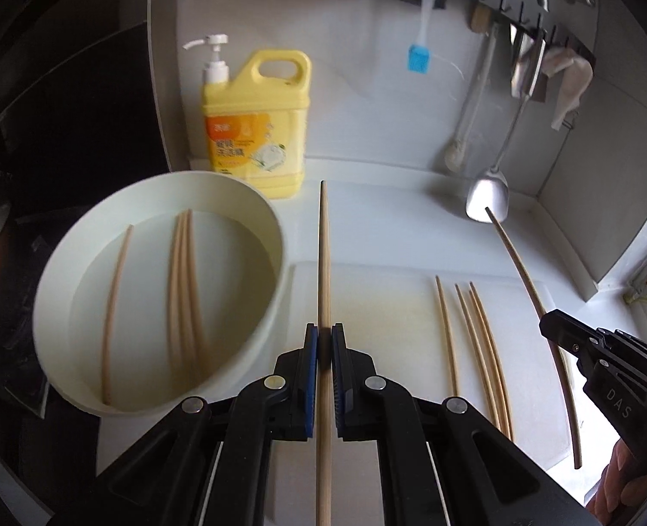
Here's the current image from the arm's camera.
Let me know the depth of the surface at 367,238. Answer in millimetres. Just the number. 351
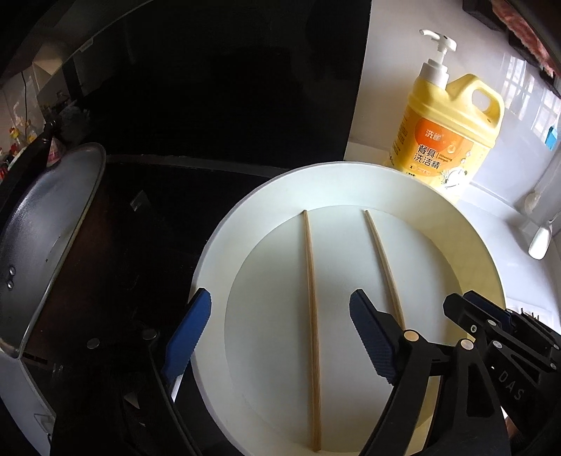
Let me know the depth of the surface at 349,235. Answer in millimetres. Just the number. 222
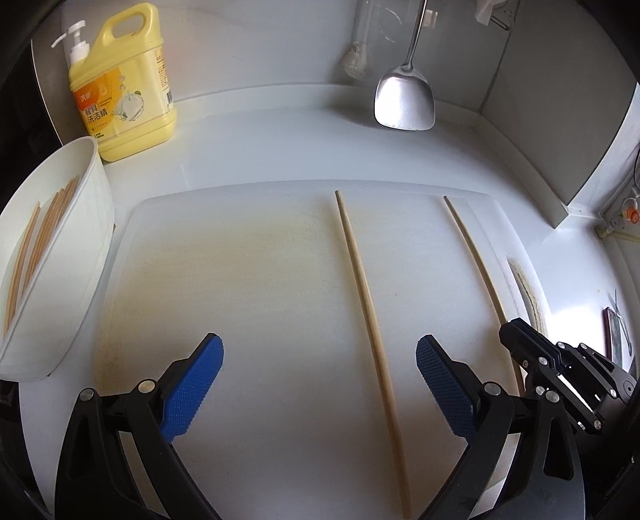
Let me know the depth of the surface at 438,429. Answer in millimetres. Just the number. 112
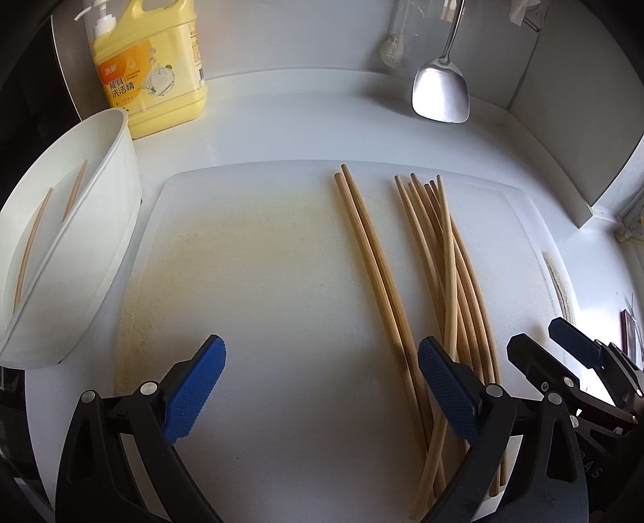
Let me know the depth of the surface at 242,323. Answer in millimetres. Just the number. 128
